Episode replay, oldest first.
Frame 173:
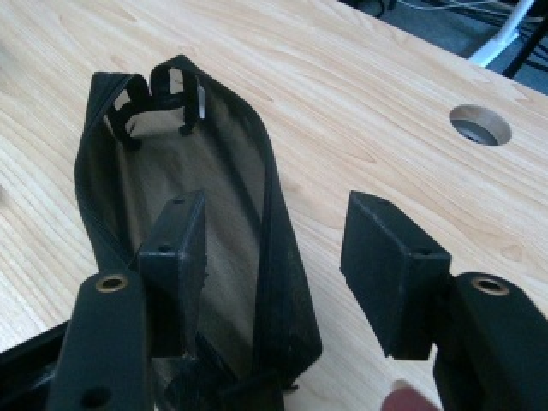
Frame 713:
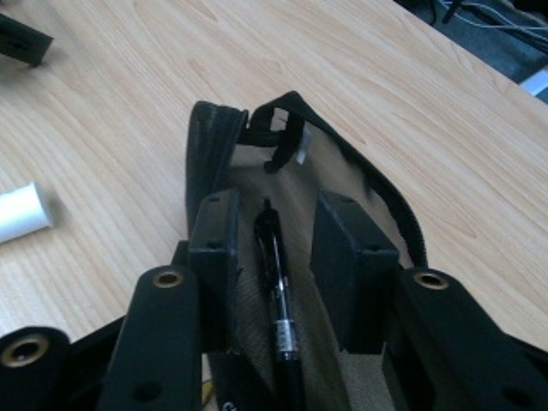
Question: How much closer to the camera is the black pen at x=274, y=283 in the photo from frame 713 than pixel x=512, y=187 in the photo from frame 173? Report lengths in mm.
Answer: 89 mm.

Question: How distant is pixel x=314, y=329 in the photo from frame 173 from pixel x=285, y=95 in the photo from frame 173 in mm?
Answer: About 226 mm.

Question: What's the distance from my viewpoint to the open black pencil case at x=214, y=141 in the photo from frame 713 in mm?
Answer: About 166 mm.

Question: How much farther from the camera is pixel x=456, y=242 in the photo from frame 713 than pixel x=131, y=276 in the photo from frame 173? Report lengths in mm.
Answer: 188 mm.

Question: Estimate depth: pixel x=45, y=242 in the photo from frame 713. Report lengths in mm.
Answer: About 195 mm.

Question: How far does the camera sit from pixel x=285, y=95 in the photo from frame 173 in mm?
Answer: About 320 mm.

